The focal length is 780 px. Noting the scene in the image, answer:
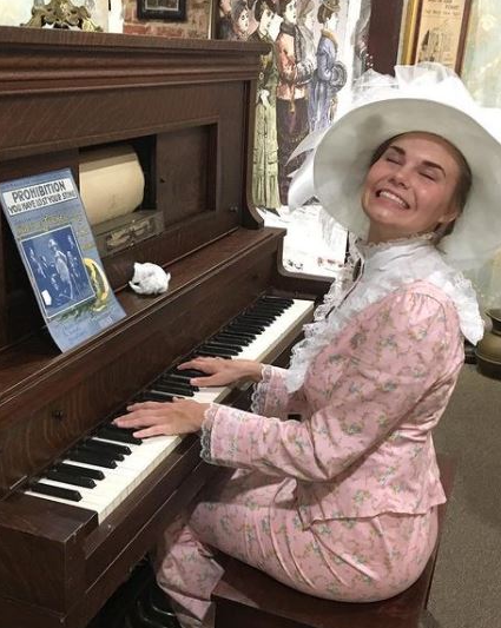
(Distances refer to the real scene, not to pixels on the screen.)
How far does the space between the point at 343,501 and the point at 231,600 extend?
302mm

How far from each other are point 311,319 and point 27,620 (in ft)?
4.72

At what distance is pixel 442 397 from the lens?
1490 millimetres

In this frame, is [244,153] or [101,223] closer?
[101,223]

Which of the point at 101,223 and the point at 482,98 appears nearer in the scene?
the point at 101,223

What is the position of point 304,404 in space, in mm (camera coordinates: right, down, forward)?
(125, 211, 1813)

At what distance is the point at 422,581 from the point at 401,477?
0.25 metres

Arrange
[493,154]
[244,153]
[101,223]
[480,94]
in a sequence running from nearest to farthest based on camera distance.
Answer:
1. [493,154]
2. [101,223]
3. [244,153]
4. [480,94]

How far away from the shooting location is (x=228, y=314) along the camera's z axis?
2200mm

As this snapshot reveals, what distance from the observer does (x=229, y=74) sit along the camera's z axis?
85.4 inches

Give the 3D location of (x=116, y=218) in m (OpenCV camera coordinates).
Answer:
(-0.31, -0.22, 1.82)

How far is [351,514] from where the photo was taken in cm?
153

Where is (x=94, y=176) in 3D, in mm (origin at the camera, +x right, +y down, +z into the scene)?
(-342, -303, 1713)

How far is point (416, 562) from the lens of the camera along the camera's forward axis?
1.57m

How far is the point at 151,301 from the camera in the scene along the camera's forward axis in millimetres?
1716

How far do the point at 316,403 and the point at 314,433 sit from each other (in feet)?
0.30

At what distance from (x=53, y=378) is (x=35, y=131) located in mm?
447

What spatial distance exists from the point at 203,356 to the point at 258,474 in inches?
14.2

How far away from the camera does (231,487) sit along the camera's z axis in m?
1.73

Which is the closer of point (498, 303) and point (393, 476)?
point (393, 476)

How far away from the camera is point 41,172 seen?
1454 millimetres

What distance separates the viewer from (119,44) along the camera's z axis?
5.10ft

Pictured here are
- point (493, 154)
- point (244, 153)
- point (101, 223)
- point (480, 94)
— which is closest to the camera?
point (493, 154)
